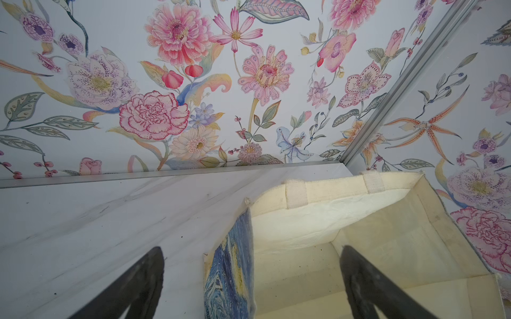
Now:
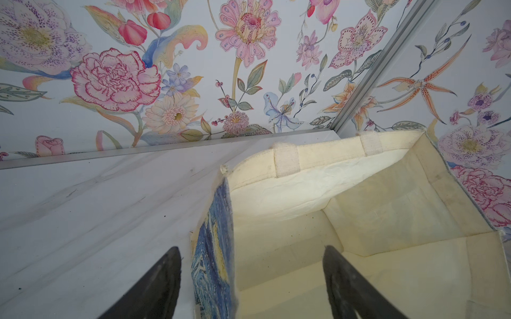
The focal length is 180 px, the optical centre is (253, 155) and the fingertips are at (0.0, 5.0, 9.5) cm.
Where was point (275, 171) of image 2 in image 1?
[285, 203]
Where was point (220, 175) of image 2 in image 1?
[244, 205]
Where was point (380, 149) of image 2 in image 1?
[382, 188]
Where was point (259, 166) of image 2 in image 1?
[273, 198]
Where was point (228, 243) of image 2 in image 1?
[249, 260]
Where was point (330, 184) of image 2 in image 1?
[335, 218]
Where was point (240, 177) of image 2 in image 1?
[258, 207]
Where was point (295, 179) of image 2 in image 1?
[303, 211]
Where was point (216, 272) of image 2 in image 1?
[233, 289]
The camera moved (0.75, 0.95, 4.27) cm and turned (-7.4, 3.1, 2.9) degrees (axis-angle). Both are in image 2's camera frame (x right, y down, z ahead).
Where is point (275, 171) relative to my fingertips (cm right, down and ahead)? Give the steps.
Match in image 1: (285, 203)
Lens distortion: small
Corrected for the turn = (285, 203) rotated by (7.4, -3.1, -2.9) degrees = (276, 177)
Shift in y = 177 − 171 = 6 px, too small to triangulate
Depth ≈ 17.7 cm
Right of the camera = (x − centre x) × depth ÷ focal length = (275 − 253) × 17.7 ÷ 180 = 2.2 cm
Down from the camera = (y − centre y) × depth ÷ focal length = (171 − 155) × 17.7 ÷ 180 = 1.6 cm
From the fingertips = (right, down, depth) − fingertips = (2.2, 1.6, 17.7) − (0.0, 5.0, 9.5) = (2.2, -3.4, 8.2) cm
Between the fingers? no
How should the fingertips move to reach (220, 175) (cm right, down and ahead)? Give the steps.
Match in image 1: (244, 205)
Lens distortion: small
Corrected for the turn = (244, 205) rotated by (7.4, -3.1, -2.9) degrees = (236, 181)
Shift in x = 236 − 220 = 16 px
Pixels from centre = 236 − 253 = -17 px
Depth = (focal length × move right − pixels from centre × move ahead) ÷ shift = (180 × 0.75 − (-17) × 4.27) ÷ 16 = (135 − (-72.59)) ÷ 16 = 207.59 ÷ 16 = 13.0 cm
Right of the camera = (x − centre x) × depth ÷ focal length = (220 − 253) × 13.0 ÷ 180 = -2.4 cm
Down from the camera = (y − centre y) × depth ÷ focal length = (175 − 155) × 13.0 ÷ 180 = 1.4 cm
From the fingertips = (right, down, depth) − fingertips = (-2.4, 1.4, 13.0) − (0.0, 5.0, 9.5) = (-2.4, -3.6, 3.5) cm
Between the fingers? no
